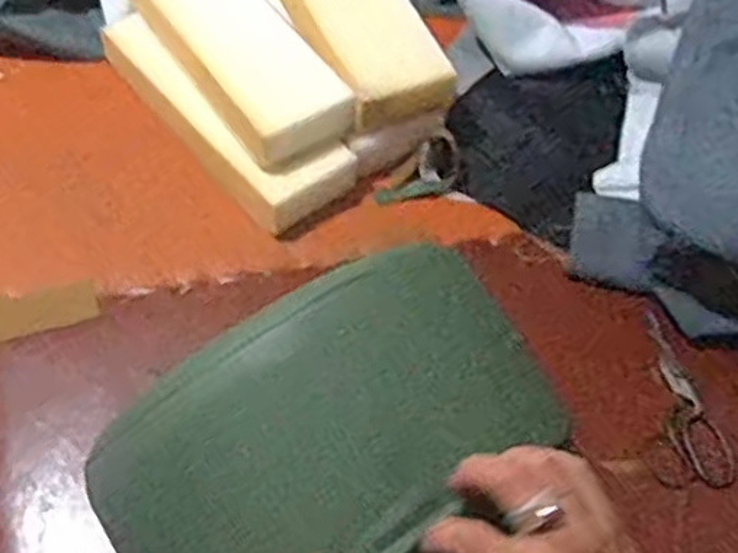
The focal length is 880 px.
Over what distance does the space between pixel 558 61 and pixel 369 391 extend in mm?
630

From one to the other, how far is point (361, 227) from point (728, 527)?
49.3 centimetres

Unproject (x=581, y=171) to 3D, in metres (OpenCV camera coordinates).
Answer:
(0.242, -0.120, 1.093)

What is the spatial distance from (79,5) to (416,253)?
71.0cm

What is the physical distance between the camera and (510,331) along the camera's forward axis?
0.702m

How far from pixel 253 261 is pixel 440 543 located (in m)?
0.587

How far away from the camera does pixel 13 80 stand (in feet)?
3.745

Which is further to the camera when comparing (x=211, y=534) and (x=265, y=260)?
(x=265, y=260)

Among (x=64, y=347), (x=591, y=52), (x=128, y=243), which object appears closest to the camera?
(x=64, y=347)

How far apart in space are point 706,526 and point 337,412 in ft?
1.309

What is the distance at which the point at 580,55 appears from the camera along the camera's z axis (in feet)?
3.815

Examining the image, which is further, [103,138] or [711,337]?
[103,138]

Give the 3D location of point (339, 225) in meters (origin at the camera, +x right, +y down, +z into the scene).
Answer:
(-0.040, -0.059, 1.054)

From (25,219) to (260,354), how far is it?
1.548 feet

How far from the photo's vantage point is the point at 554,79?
3.790ft

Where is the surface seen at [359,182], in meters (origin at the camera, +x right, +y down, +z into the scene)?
(-0.016, -0.109, 1.056)

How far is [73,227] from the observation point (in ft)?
3.361

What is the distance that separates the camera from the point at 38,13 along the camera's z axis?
113.9 cm

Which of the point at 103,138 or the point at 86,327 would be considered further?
the point at 103,138

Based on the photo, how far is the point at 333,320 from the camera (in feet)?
2.329

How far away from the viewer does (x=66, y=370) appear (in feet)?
2.999

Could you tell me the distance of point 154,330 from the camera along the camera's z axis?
38.23 inches

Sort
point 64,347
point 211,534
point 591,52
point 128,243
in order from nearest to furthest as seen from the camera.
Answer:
1. point 211,534
2. point 64,347
3. point 128,243
4. point 591,52
